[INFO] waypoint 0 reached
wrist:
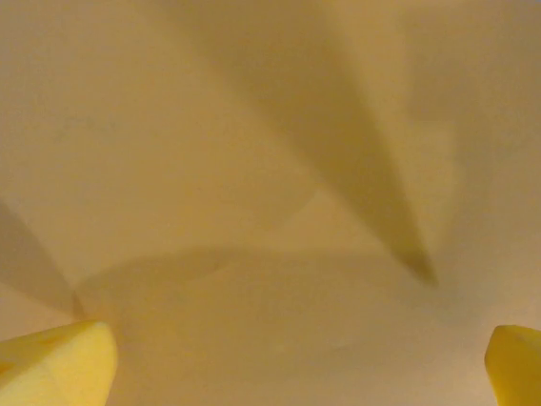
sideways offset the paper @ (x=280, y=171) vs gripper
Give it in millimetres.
Left 5 mm.

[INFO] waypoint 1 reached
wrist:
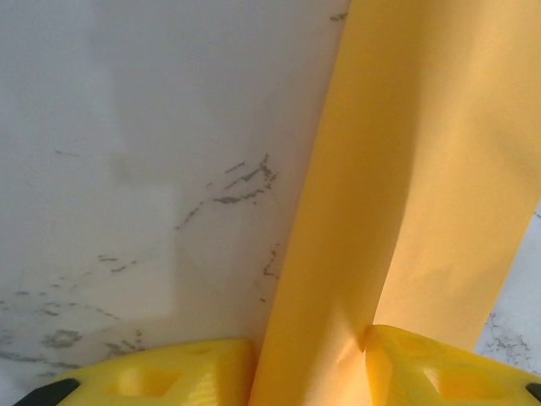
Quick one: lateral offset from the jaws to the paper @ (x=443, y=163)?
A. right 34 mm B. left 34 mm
A

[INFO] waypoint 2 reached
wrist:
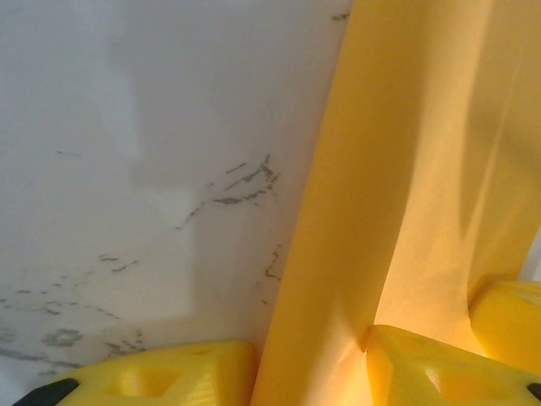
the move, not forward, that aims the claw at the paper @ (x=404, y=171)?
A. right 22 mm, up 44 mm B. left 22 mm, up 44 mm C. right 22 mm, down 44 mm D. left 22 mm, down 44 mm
A

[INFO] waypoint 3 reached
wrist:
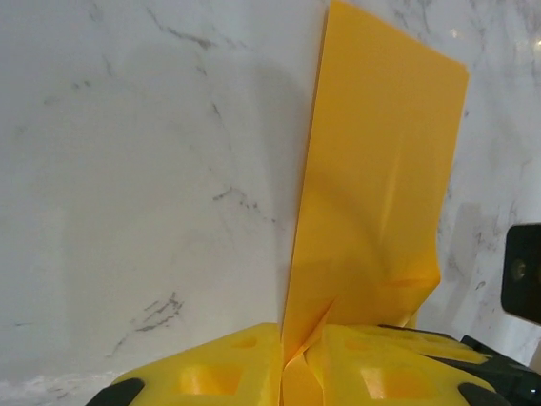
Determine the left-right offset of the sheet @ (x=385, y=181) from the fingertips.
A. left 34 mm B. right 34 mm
B

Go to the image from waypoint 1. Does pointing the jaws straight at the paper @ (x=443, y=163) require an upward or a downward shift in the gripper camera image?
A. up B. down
A

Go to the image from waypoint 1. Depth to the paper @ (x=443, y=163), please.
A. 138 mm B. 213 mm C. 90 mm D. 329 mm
C

